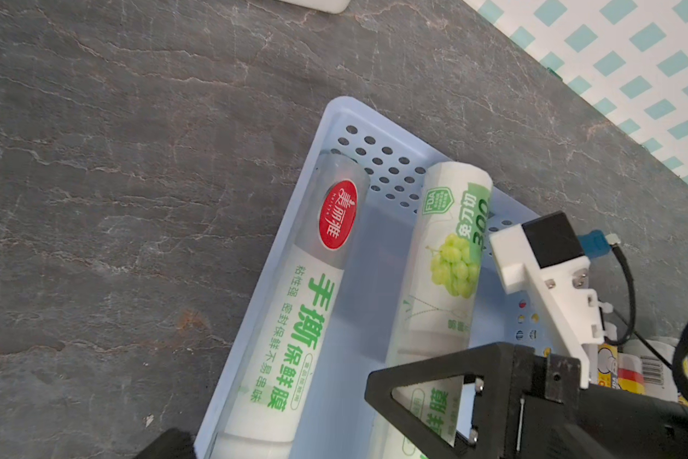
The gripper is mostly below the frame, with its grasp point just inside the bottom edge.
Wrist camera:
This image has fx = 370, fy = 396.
**Question:** need to line the fingers up with the red logo, which way, left or right?
1. left
2. right
**Answer:** 1

**Question:** How far must you still advance to be level with the red logo?
1. 29 cm
2. 18 cm
3. 7 cm
4. 12 cm
**Answer:** 2

